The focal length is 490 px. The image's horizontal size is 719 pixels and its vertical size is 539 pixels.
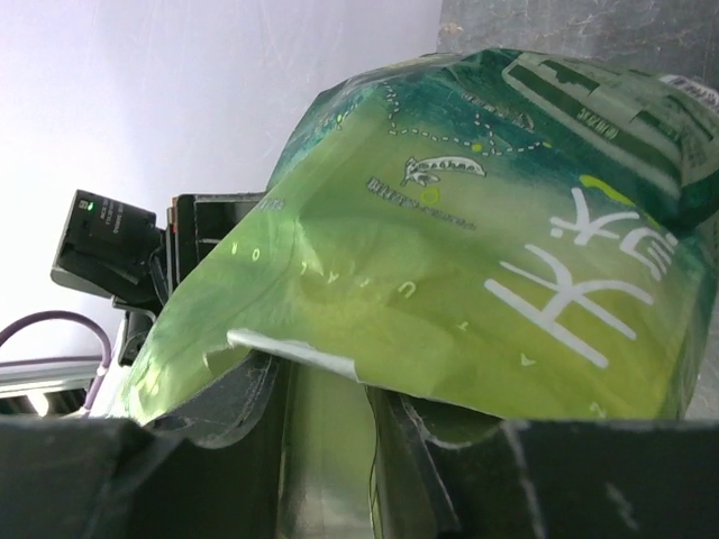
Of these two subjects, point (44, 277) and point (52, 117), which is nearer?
point (52, 117)

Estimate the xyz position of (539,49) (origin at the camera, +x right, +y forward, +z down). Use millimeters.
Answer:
(138, 377, -169)

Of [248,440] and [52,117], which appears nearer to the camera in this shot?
[248,440]

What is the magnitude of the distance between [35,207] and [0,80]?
18.8 centimetres

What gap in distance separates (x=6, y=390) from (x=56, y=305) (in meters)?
0.226

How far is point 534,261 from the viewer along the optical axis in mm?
110

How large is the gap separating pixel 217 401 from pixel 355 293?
0.115 feet

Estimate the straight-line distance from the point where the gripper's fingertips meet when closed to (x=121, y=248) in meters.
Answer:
0.219

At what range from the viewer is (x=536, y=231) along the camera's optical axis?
115 mm

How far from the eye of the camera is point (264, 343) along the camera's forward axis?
9.9cm

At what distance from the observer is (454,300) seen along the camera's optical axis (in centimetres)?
10.1

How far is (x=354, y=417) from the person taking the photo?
0.112 m

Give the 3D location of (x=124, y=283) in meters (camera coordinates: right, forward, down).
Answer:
(-0.161, 0.322, 0.010)

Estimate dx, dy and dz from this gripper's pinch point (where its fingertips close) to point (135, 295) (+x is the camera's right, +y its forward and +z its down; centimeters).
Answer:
(-14.7, 18.1, 0.0)

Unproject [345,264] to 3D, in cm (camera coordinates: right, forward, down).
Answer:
(-0.3, 10.5, -0.1)

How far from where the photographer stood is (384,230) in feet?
0.363

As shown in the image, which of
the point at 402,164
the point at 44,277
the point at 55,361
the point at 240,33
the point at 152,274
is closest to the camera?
the point at 402,164

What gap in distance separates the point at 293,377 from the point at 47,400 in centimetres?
105.3

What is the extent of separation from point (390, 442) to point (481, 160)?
80 mm

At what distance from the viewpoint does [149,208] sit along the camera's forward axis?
2.400 ft

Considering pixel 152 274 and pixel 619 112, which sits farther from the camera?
pixel 152 274

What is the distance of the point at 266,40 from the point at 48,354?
0.724 meters

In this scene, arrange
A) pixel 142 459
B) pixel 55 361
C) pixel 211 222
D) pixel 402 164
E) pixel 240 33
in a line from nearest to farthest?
pixel 142 459
pixel 402 164
pixel 211 222
pixel 240 33
pixel 55 361

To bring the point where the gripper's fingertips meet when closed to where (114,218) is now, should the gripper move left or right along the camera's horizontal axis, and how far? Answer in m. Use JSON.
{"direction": "left", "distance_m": 0.152}

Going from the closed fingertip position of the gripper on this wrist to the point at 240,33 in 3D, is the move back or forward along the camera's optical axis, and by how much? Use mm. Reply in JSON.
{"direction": "forward", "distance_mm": 450}

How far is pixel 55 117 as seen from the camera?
61.8 centimetres

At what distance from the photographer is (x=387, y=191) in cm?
12.1
